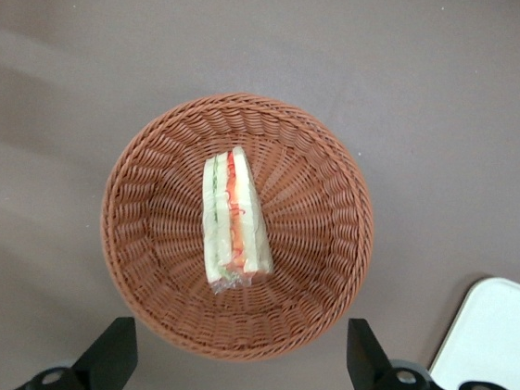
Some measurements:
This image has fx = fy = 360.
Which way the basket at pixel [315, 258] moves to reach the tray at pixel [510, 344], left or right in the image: right.
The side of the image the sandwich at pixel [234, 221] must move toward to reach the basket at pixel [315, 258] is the right.
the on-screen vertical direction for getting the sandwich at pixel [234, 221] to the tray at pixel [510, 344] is down
